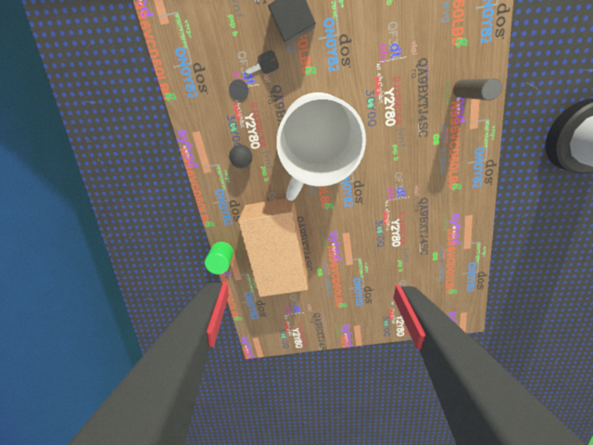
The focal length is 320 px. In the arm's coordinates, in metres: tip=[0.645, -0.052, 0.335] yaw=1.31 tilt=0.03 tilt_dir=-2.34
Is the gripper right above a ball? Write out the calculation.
Ball: at (240, 156)
Spot straight below the gripper: (304, 148)
Gap right in the picture ≈ -0.080 m
Gap up in the picture ≈ -0.008 m
Picture right, in the arm's axes = (cos(yaw), sin(yaw)) = (cos(1.31), sin(1.31)) = (0.258, 0.966)
Picture up, in the arm's axes = (-sin(yaw), cos(yaw)) = (-0.966, 0.258)
Move = gap right × picture right + gap up × picture up = -0.080 × (0.258, 0.966) + (-0.008) × (-0.966, 0.258) = (-0.013, -0.079) m
Goal = tip + move = (0.645, -0.052) + (-0.013, -0.079) = (0.632, -0.131) m
Distance to move = √((-0.013)² + (-0.079)²) = 0.080 m
Lined up (within 0.02 m)? 0.080 ≥ 0.02, so no
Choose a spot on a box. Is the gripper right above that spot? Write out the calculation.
Box: at (274, 247)
Spot straight below the gripper: (304, 148)
Gap right in the picture ≈ -0.036 m
Gap up in the picture ≈ -0.118 m
Picture right, in the arm's axes = (cos(yaw), sin(yaw)) = (cos(1.31), sin(1.31)) = (0.258, 0.966)
Picture up, in the arm's axes = (-sin(yaw), cos(yaw)) = (-0.966, 0.258)
Move = gap right × picture right + gap up × picture up = -0.036 × (0.258, 0.966) + (-0.118) × (-0.966, 0.258) = (0.105, -0.065) m
Goal = tip + move = (0.645, -0.052) + (0.105, -0.065) = (0.750, -0.117) m
Distance to move = √(0.105² + (-0.065)²) = 0.123 m
Lined up (within 0.02 m)? 0.123 ≥ 0.02, so no
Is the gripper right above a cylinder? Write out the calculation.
Cylinder: at (219, 258)
Spot straight below the gripper: (304, 148)
Gap right in the picture ≈ -0.114 m
Gap up in the picture ≈ -0.150 m
Picture right, in the arm's axes = (cos(yaw), sin(yaw)) = (cos(1.31), sin(1.31)) = (0.258, 0.966)
Picture up, in the arm's axes = (-sin(yaw), cos(yaw)) = (-0.966, 0.258)
Move = gap right × picture right + gap up × picture up = -0.114 × (0.258, 0.966) + (-0.150) × (-0.966, 0.258) = (0.115, -0.149) m
Goal = tip + move = (0.645, -0.052) + (0.115, -0.149) = (0.760, -0.201) m
Distance to move = √(0.115² + (-0.149)²) = 0.188 m
Lined up (within 0.02 m)? 0.188 ≥ 0.02, so no
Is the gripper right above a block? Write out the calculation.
Block: at (292, 19)
Spot straight below the gripper: (304, 148)
Gap right in the picture ≈ -0.018 m
Gap up in the picture ≈ 0.137 m
Picture right, in the arm's axes = (cos(yaw), sin(yaw)) = (cos(1.31), sin(1.31)) = (0.258, 0.966)
Picture up, in the arm's axes = (-sin(yaw), cos(yaw)) = (-0.966, 0.258)
Move = gap right × picture right + gap up × picture up = -0.018 × (0.258, 0.966) + 0.137 × (-0.966, 0.258) = (-0.137, 0.018) m
Goal = tip + move = (0.645, -0.052) + (-0.137, 0.018) = (0.508, -0.034) m
Distance to move = √((-0.137)² + 0.018²) = 0.138 m
Lined up (within 0.02 m)? 0.138 ≥ 0.02, so no
